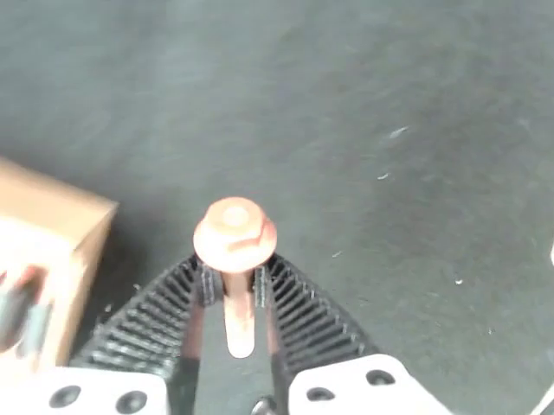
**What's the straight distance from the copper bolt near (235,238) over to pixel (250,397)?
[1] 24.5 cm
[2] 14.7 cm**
2

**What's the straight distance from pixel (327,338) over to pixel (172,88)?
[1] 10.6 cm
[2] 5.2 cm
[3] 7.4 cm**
1

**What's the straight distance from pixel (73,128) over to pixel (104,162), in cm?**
1.7 cm.

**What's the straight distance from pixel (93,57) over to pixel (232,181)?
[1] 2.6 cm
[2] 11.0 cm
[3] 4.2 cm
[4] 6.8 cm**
4

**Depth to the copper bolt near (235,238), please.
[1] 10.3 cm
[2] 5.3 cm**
1

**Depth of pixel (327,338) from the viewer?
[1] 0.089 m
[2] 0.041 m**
1

